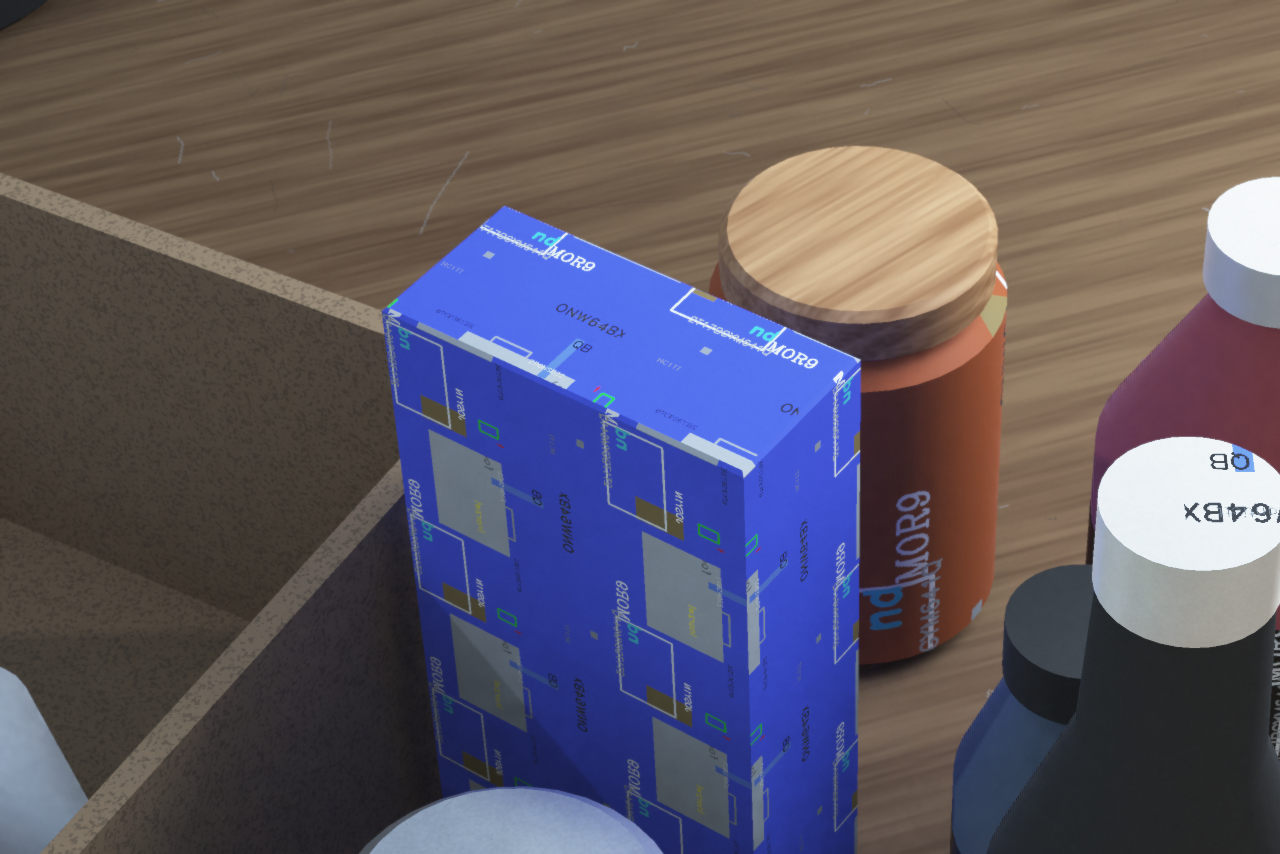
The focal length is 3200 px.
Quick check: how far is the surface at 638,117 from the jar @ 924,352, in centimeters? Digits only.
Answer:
25.5
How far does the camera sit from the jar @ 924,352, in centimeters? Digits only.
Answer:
72.5
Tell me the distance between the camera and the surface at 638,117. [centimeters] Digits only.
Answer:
95.9
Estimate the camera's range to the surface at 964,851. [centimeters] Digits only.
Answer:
63.2
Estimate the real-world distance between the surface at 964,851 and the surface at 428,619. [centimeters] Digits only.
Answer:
12.2
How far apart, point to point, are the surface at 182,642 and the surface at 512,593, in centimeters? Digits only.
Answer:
18.2
